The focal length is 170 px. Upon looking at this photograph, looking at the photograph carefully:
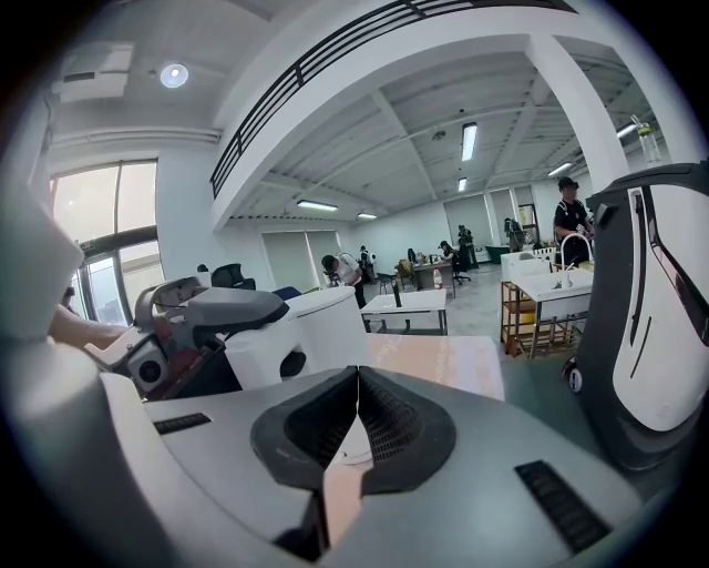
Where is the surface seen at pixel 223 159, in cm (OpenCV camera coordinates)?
(-270.0, -251.4, 236.9)

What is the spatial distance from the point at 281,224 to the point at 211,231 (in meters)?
1.89

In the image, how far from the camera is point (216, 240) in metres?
3.01

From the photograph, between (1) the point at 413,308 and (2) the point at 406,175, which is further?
(2) the point at 406,175

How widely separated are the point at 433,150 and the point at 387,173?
1089 mm

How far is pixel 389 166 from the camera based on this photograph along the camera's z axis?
295.0 cm

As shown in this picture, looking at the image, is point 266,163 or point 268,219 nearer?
point 266,163

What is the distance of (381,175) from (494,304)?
3370 mm

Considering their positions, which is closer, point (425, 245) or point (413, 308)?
point (413, 308)

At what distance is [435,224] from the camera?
4855mm

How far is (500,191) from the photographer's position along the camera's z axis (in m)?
3.95

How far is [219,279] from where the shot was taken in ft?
3.48

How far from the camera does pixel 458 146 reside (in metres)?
2.33

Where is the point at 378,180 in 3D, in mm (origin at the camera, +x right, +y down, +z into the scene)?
(493, -2370, 3471)

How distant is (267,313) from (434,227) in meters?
5.70

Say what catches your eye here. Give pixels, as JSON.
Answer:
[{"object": "kettle", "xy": [320, 327]}]

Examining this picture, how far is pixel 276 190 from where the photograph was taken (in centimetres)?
280.0

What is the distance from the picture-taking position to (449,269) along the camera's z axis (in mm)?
3259
